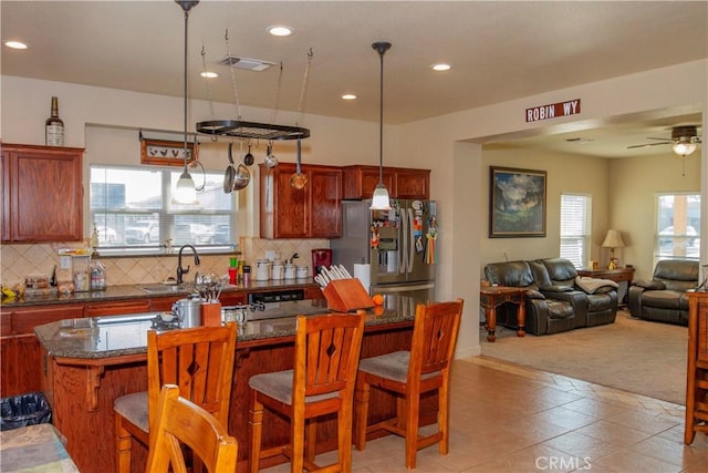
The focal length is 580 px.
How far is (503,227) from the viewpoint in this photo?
875 cm

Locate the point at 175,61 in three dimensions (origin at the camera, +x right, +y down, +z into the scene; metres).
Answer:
(-1.30, -1.28, 4.20)

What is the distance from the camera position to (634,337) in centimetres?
761

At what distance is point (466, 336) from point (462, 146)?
2.09 metres

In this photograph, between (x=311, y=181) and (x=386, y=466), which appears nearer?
(x=386, y=466)

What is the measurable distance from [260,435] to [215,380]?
0.71 metres

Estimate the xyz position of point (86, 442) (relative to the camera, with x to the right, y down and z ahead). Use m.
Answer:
(-1.32, 1.02, 2.84)

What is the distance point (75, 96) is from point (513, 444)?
4447 mm

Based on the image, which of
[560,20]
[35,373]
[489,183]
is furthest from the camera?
[489,183]

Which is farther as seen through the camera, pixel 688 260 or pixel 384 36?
pixel 688 260

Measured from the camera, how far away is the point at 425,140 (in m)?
6.54

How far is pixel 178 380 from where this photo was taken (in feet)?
8.30

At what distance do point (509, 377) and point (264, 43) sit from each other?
382cm

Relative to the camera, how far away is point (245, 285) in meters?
5.49

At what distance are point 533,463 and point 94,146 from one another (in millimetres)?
4426

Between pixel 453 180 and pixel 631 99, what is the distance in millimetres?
2079

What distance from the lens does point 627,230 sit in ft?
33.7

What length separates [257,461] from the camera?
3137mm

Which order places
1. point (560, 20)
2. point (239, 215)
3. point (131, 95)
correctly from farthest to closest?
point (239, 215) > point (131, 95) > point (560, 20)

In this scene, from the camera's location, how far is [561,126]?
512 centimetres

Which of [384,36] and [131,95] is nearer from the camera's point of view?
[384,36]

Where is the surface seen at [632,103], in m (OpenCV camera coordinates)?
(2.18, -1.04, 4.52)

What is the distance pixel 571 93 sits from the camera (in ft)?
16.1
